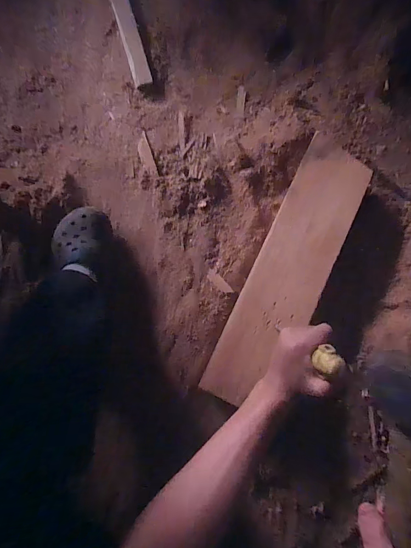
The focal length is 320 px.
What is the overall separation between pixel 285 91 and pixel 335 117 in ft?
0.389

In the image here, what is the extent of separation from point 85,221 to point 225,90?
416 millimetres

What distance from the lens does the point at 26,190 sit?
23.69 inches

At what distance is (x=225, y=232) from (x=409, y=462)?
17.75 inches

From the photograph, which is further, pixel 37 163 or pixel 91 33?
pixel 91 33

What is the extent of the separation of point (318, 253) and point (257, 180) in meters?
0.203

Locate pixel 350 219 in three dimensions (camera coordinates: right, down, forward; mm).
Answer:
(250, -95, 547)

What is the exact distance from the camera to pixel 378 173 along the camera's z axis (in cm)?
61.6

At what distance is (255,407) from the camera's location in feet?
1.201

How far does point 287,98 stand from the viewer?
0.647 meters

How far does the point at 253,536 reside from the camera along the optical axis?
52.7cm

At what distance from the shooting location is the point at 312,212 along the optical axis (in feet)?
1.832

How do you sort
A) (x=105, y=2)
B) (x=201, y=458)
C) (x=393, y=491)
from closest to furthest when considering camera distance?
(x=393, y=491) < (x=201, y=458) < (x=105, y=2)

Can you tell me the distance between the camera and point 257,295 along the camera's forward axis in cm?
52.2

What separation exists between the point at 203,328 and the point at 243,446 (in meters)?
0.244

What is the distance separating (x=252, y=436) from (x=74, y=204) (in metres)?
0.510

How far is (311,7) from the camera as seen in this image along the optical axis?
70.2 cm

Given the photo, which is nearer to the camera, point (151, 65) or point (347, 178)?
point (347, 178)

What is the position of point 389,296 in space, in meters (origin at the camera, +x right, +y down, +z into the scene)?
(0.332, 0.040, 0.573)

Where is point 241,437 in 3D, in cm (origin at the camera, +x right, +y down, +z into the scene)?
(3.9, 17.5, 34.5)

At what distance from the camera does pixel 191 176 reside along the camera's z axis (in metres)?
0.633

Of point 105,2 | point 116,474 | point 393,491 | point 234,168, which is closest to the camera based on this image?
point 393,491
